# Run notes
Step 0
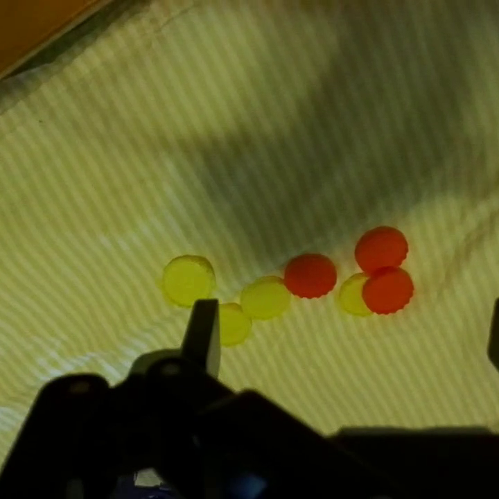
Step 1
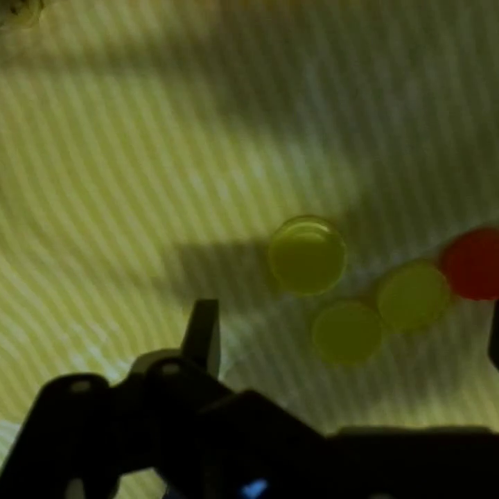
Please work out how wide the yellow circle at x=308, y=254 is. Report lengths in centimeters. 3.1
